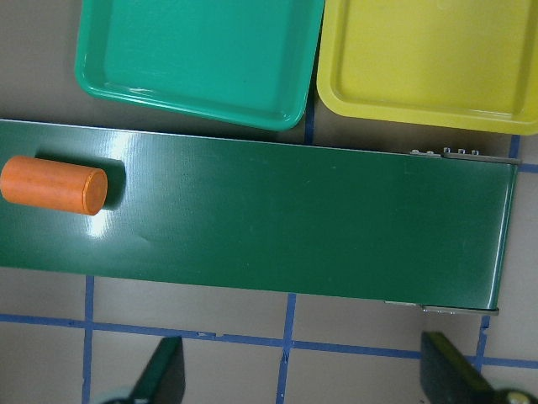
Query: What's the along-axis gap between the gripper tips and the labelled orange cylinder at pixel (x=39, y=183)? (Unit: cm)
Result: Something like 21.1 cm.
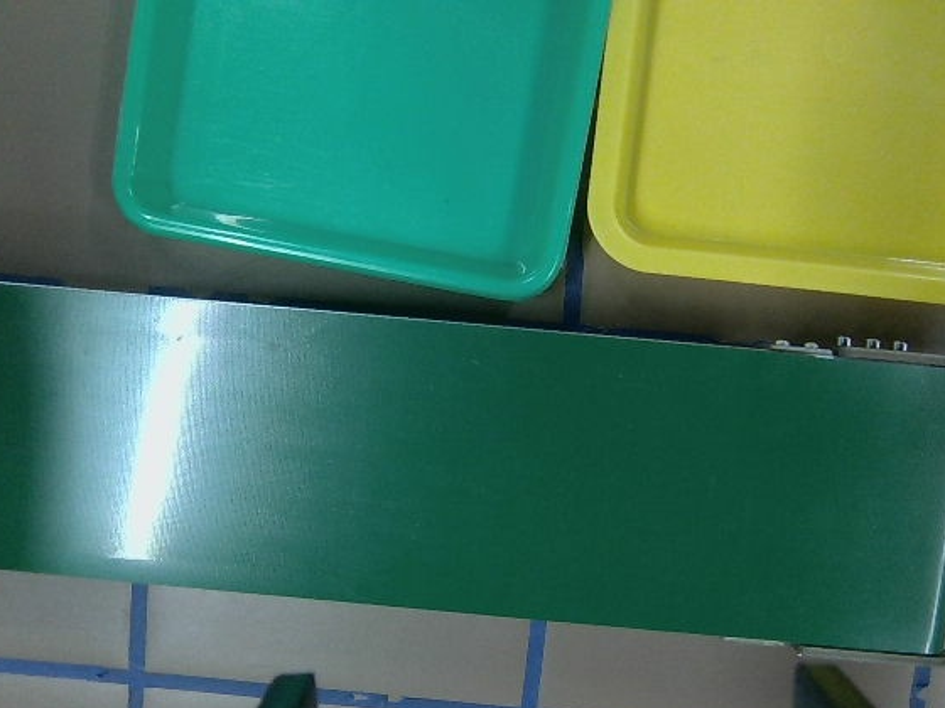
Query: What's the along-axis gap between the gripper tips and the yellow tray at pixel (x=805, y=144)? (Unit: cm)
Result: Something like 30.2 cm.
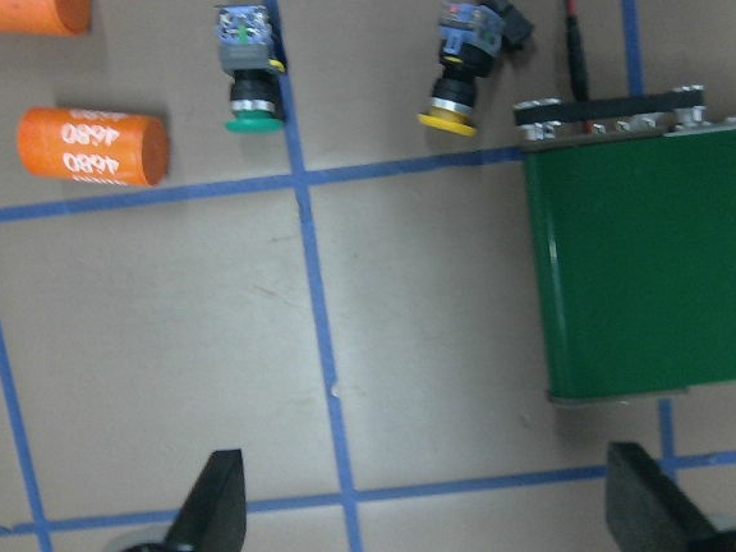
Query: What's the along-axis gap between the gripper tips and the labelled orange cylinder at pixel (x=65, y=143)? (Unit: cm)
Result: Something like 22.4 cm.
